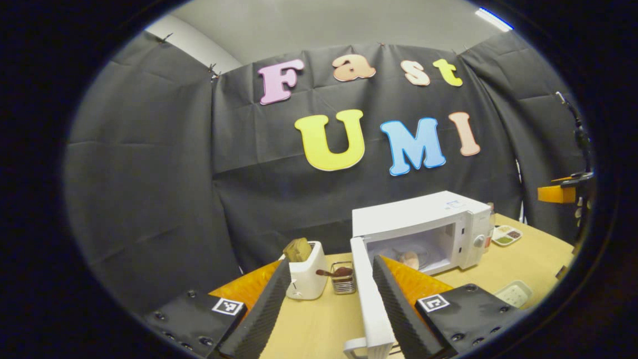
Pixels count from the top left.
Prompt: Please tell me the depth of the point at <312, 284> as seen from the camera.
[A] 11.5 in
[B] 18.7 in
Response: [B]

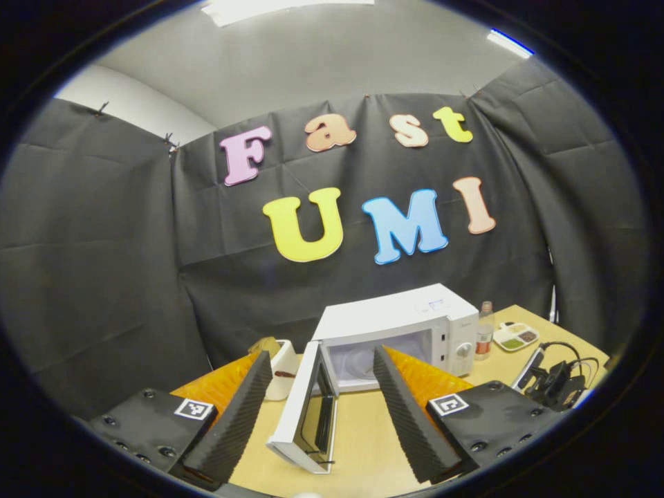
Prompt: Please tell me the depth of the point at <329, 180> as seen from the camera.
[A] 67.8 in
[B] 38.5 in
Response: [B]

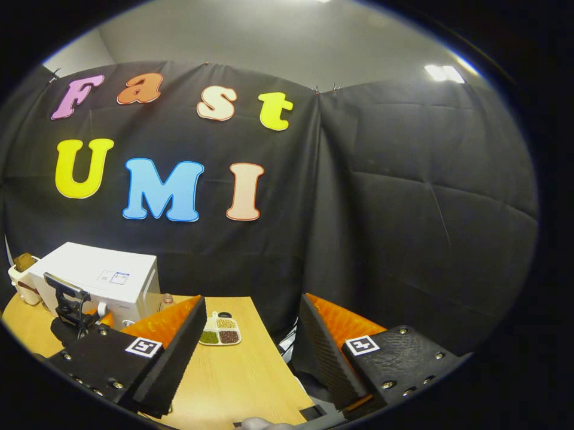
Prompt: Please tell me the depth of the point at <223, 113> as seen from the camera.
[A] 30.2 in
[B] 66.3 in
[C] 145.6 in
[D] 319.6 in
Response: [A]

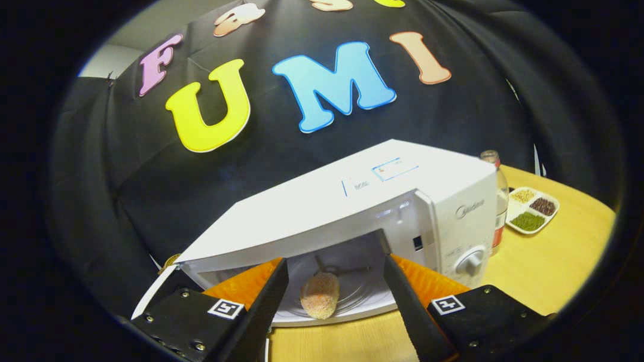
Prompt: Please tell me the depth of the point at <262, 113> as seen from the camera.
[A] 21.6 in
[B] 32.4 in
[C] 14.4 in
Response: [A]

